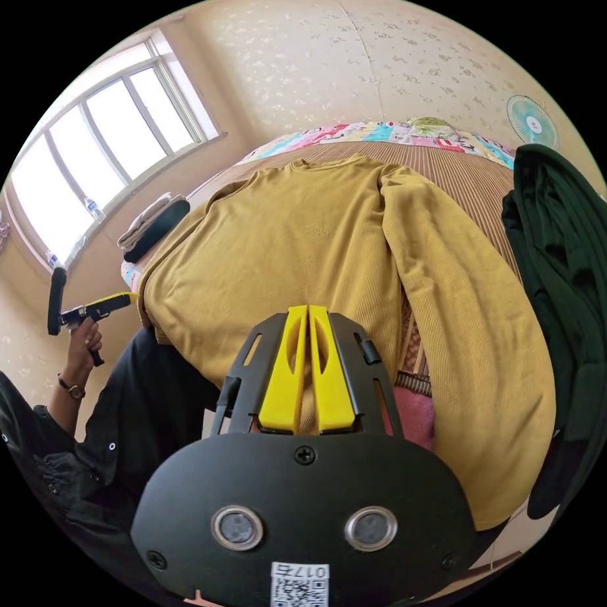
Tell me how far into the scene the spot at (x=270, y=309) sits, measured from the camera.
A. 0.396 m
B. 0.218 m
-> B. 0.218 m
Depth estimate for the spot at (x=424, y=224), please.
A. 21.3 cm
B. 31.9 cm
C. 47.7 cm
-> A. 21.3 cm
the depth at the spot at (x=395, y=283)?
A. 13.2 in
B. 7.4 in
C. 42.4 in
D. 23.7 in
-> B. 7.4 in
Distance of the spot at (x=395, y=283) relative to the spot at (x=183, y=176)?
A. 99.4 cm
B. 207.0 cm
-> B. 207.0 cm
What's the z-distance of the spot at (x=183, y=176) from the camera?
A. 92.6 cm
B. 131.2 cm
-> B. 131.2 cm
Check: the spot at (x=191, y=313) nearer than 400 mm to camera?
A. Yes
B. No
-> A. Yes
